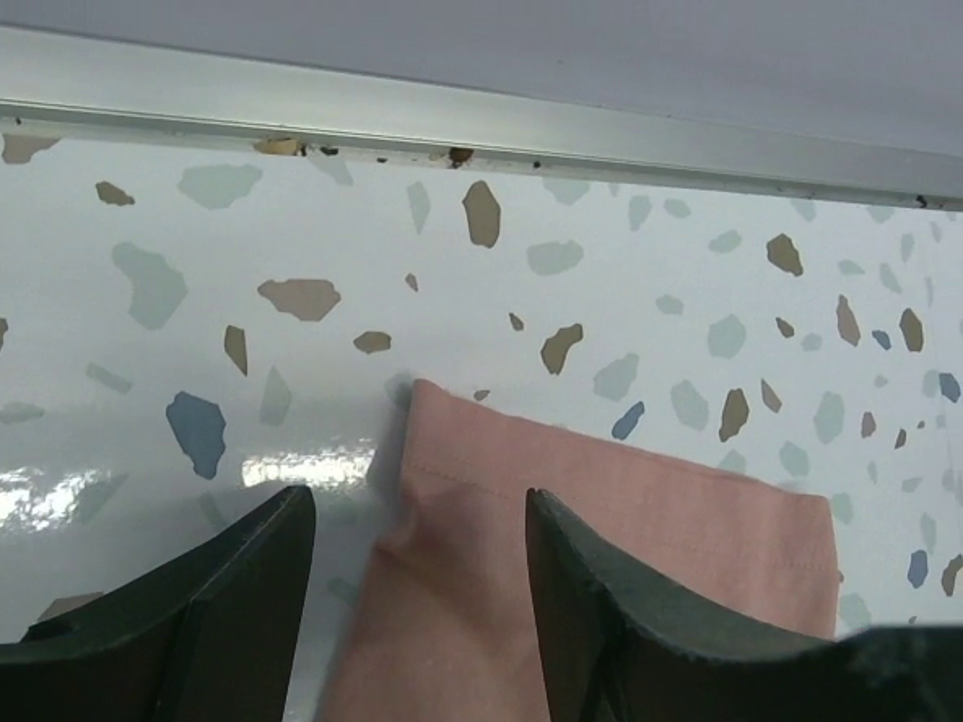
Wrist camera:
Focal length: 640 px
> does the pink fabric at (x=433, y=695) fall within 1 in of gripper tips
No
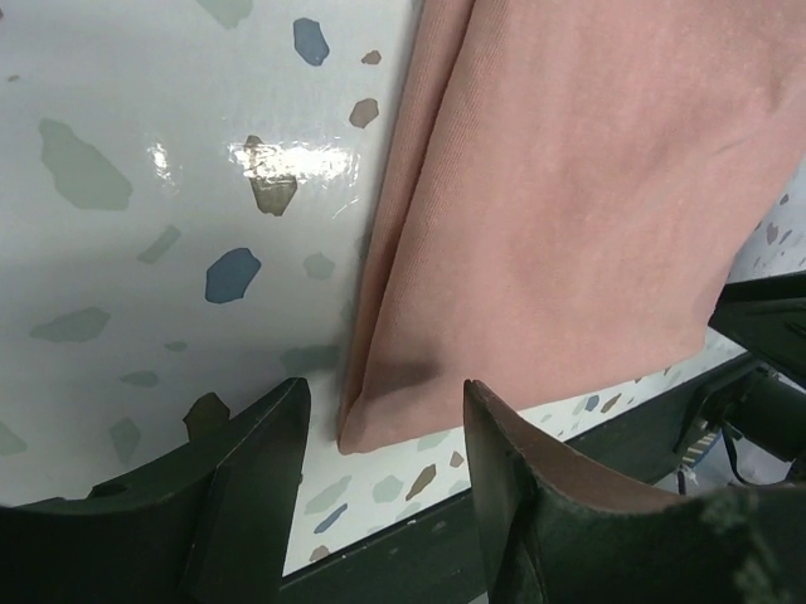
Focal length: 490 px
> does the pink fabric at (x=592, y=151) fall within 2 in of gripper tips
No
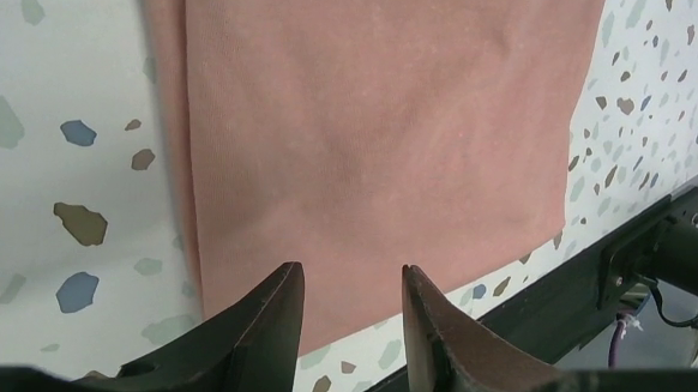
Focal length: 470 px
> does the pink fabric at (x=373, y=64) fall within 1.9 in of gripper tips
No
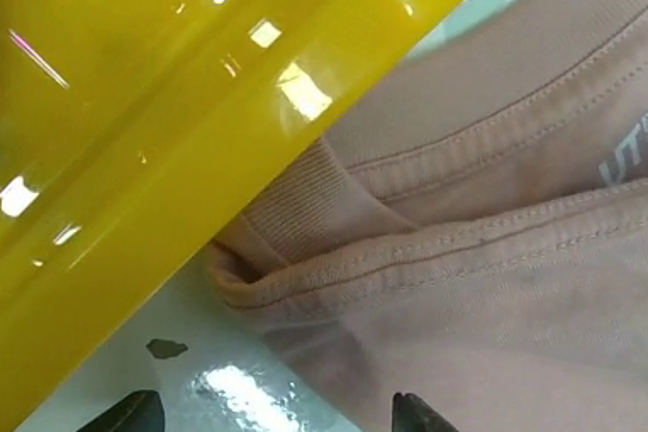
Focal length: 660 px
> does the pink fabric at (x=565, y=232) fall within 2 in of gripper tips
No
